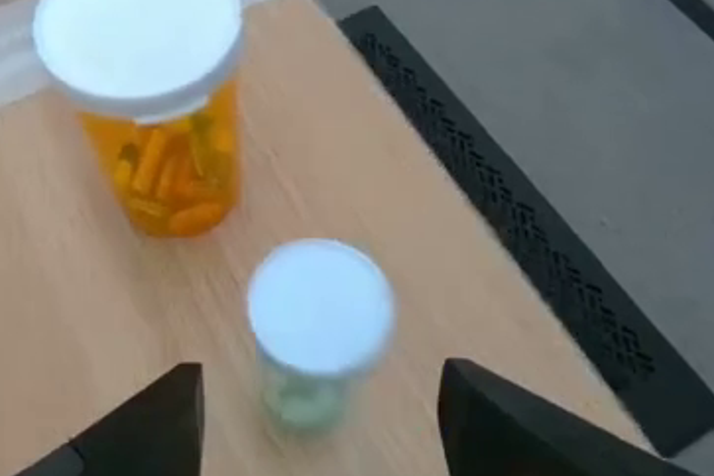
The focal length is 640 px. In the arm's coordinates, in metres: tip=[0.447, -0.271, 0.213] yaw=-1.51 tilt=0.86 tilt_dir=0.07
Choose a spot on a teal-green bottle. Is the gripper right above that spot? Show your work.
Teal-green bottle: pixel (313, 341)
Where the gripper would land: (330, 386)
Error right in the image ≈ -0.003 m
Error up in the image ≈ 0.006 m
Image right, in the arm's axes = (cos(yaw), sin(yaw)) = (cos(-1.51), sin(-1.51)) = (0.061, -0.998)
Image up, in the arm's axes = (-sin(yaw), cos(yaw)) = (0.998, 0.061)
Move = error right × image right + error up × image up = -0.003 × (0.061, -0.998) + 0.006 × (0.998, 0.061) = (0.006, 0.003) m
Goal = tip + move = (0.447, -0.271) + (0.006, 0.003) = (0.453, -0.268) m
Distance to move = √(0.006² + 0.003²) = 0.007 m
Lined up (within 0.02 m)? 0.007 < 0.02, so yes
